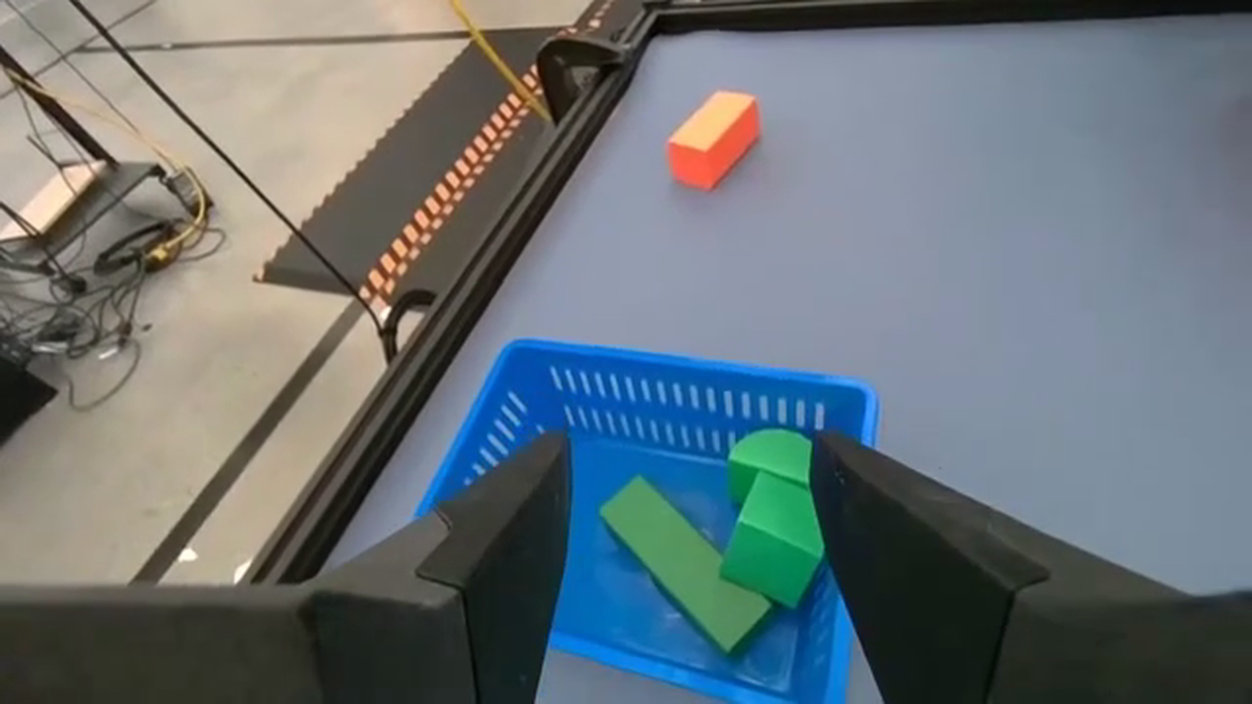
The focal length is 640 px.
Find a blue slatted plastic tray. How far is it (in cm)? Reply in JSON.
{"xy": [654, 411], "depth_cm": 27.4}
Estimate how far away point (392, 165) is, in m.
2.271
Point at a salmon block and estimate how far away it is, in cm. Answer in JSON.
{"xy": [718, 130], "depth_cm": 38.7}
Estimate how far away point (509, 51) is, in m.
2.656
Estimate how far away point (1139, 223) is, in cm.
31.0
